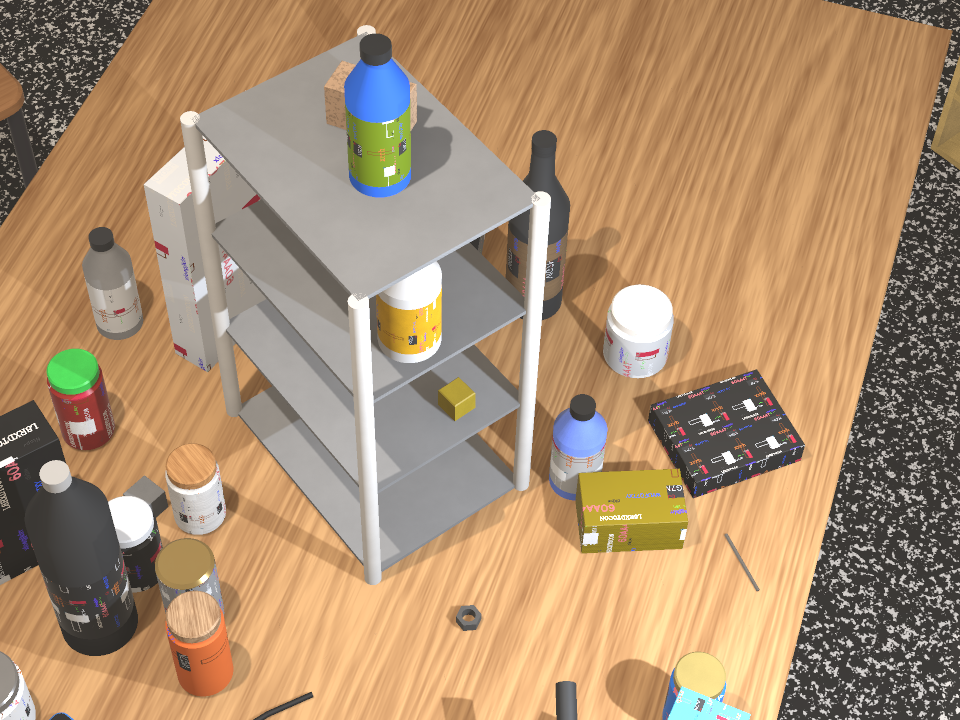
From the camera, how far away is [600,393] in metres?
2.279

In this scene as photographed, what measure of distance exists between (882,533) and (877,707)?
0.323m

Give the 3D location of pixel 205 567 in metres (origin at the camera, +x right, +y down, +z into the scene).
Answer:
(-0.303, 0.229, 1.971)

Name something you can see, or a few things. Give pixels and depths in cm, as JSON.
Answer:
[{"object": "nut", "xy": [468, 611], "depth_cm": 207.4}]

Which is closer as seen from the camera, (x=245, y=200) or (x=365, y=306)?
(x=365, y=306)

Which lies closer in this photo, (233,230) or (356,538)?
(233,230)

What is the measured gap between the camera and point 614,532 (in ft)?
6.888

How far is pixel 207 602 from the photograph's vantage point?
192.6cm

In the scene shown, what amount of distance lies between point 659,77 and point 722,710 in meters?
1.132

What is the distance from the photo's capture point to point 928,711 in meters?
2.785

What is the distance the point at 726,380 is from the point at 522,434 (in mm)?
312

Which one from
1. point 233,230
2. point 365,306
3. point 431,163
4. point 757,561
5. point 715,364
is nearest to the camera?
point 365,306

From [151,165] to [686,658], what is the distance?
1.074 metres

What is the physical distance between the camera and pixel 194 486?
2.055 m

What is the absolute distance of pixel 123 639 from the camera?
2037 mm

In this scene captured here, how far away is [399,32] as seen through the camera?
2.680m

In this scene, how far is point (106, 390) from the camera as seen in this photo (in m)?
2.169

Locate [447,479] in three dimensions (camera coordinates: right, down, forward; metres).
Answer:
(-0.040, 0.146, 2.187)
